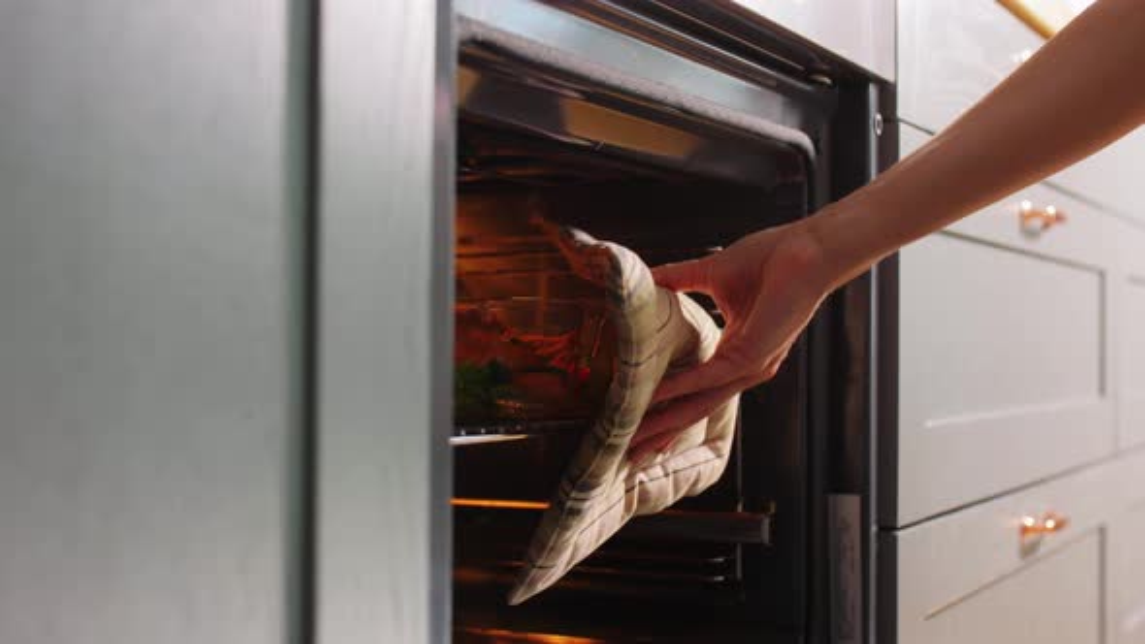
The distance between the lens and the quilted oven mitt at 625,404 is 1.27 metres.
